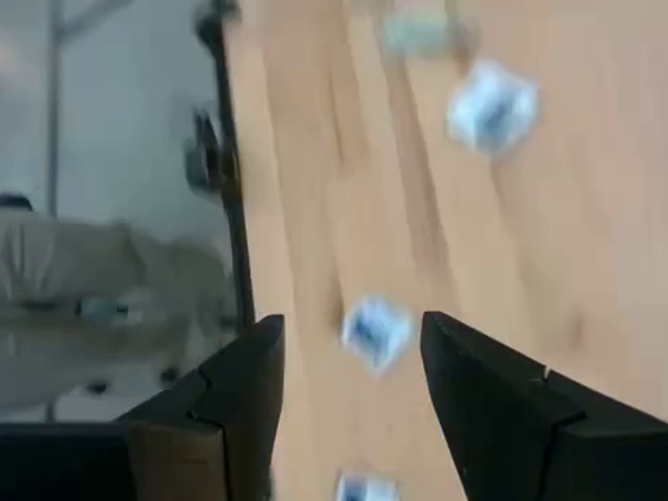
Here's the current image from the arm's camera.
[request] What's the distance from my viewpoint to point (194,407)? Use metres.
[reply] 0.060 meters.
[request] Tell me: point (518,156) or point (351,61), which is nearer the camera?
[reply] It's point (518,156).
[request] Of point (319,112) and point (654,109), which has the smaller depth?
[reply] Point (654,109), I think.
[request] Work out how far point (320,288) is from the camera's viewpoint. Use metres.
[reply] It's 0.397 meters away.
